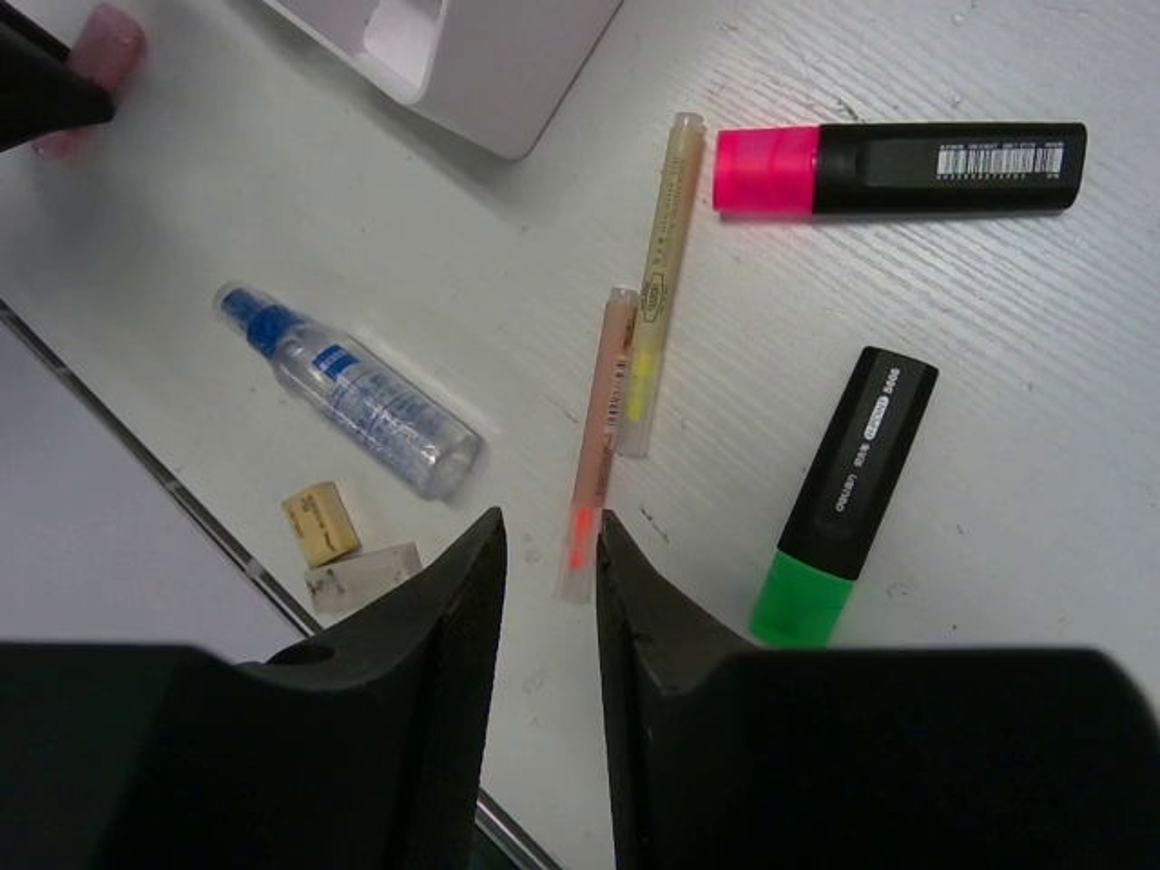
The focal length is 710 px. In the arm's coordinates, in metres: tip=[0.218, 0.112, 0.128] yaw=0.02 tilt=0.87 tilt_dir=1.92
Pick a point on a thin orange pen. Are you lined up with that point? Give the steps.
Thin orange pen: at (599, 448)
Going straight down, the gripper lands at: (679, 468)
Error right in the image ≈ -0.028 m
Error up in the image ≈ 0.008 m
Image right, in the arm's axes = (cos(yaw), sin(yaw)) = (cos(0.02), sin(0.02)) = (1.000, 0.020)
Image up, in the arm's axes = (-sin(yaw), cos(yaw)) = (-0.020, 1.000)
Move = error right × image right + error up × image up = -0.028 × (1.000, 0.020) + 0.008 × (-0.020, 1.000) = (-0.028, 0.007) m
New position = tip + move = (0.218, 0.112) + (-0.028, 0.007) = (0.190, 0.119) m
Length of the move = √((-0.028)² + 0.007²) = 0.029 m
Lined up (within 0.02 m)? 0.029 ≥ 0.02, so no
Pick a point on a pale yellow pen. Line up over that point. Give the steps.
Pale yellow pen: at (686, 136)
Going straight down, the gripper lands at: (679, 468)
Error right in the image ≈ 0.003 m
Error up in the image ≈ 0.115 m
Image right, in the arm's axes = (cos(yaw), sin(yaw)) = (cos(0.02), sin(0.02)) = (1.000, 0.020)
Image up, in the arm's axes = (-sin(yaw), cos(yaw)) = (-0.020, 1.000)
Move = error right × image right + error up × image up = 0.003 × (1.000, 0.020) + 0.115 × (-0.020, 1.000) = (0.001, 0.115) m
New position = tip + move = (0.218, 0.112) + (0.001, 0.115) = (0.219, 0.227) m
Length of the move = √(0.001² + 0.115²) = 0.115 m
Lined up to begin with (within 0.02 m)? 0.115 ≥ 0.02, so no
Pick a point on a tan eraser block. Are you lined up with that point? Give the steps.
Tan eraser block: at (316, 512)
Going straight down, the gripper lands at: (679, 468)
Error right in the image ≈ -0.157 m
Error up in the image ≈ -0.025 m
Image right, in the arm's axes = (cos(yaw), sin(yaw)) = (cos(0.02), sin(0.02)) = (1.000, 0.020)
Image up, in the arm's axes = (-sin(yaw), cos(yaw)) = (-0.020, 1.000)
Move = error right × image right + error up × image up = -0.157 × (1.000, 0.020) + (-0.025) × (-0.020, 1.000) = (-0.157, -0.028) m
New position = tip + move = (0.218, 0.112) + (-0.157, -0.028) = (0.061, 0.084) m
Length of the move = √((-0.157)² + (-0.028)²) = 0.159 m
Lined up (within 0.02 m)? 0.159 ≥ 0.02, so no
